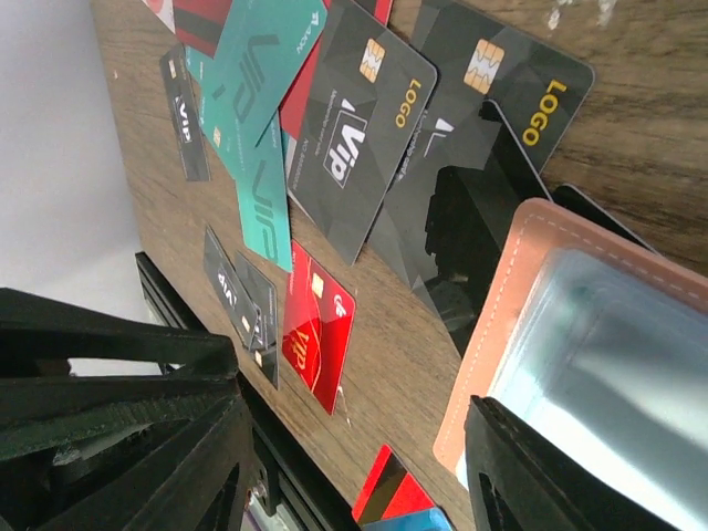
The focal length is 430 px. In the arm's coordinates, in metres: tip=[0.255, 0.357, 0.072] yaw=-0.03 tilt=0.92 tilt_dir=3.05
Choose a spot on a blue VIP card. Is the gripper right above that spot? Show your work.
Blue VIP card: at (257, 168)
Spot straight below the gripper: (493, 348)
Error right in the picture ~ -0.149 m
Error up in the picture ~ 0.031 m
Picture right, in the arm's axes = (cos(yaw), sin(yaw)) = (cos(-0.03), sin(-0.03)) = (1.000, -0.030)
Picture up, in the arm's axes = (-sin(yaw), cos(yaw)) = (0.030, 1.000)
Move = error right * picture right + error up * picture up = -0.149 * (1.000, -0.030) + 0.031 * (0.030, 1.000) = (-0.148, 0.035) m
Target = tip + move = (0.255, 0.357) + (-0.148, 0.035) = (0.107, 0.392) m
Length of the move = sqrt((-0.148)**2 + 0.035**2) = 0.152 m
Lined up (within 0.02 m)? 0.152 >= 0.02, so no
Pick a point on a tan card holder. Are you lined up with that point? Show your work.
Tan card holder: at (544, 227)
Spot straight below the gripper: (493, 348)
Error right in the picture ~ 0.010 m
Error up in the picture ~ 0.038 m
Picture right, in the arm's axes = (cos(yaw), sin(yaw)) = (cos(-0.03), sin(-0.03)) = (1.000, -0.030)
Picture up, in the arm's axes = (-sin(yaw), cos(yaw)) = (0.030, 1.000)
Move = error right * picture right + error up * picture up = 0.010 * (1.000, -0.030) + 0.038 * (0.030, 1.000) = (0.011, 0.038) m
Target = tip + move = (0.255, 0.357) + (0.011, 0.038) = (0.266, 0.395) m
Length of the move = sqrt(0.011**2 + 0.038**2) = 0.040 m
Lined up (within 0.02 m)? 0.040 >= 0.02, so no
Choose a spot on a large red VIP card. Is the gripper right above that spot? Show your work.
Large red VIP card: at (318, 304)
Spot straight below the gripper: (493, 348)
Error right in the picture ~ -0.103 m
Error up in the picture ~ -0.030 m (measured in the arm's xy plane; from this camera angle, the point appears above the landing spot)
Picture right, in the arm's axes = (cos(yaw), sin(yaw)) = (cos(-0.03), sin(-0.03)) = (1.000, -0.030)
Picture up, in the arm's axes = (-sin(yaw), cos(yaw)) = (0.030, 1.000)
Move = error right * picture right + error up * picture up = -0.103 * (1.000, -0.030) + (-0.030) * (0.030, 1.000) = (-0.104, -0.027) m
Target = tip + move = (0.255, 0.357) + (-0.104, -0.027) = (0.151, 0.330) m
Length of the move = sqrt((-0.104)**2 + (-0.027)**2) = 0.107 m
Lined up (within 0.02 m)? 0.107 >= 0.02, so no
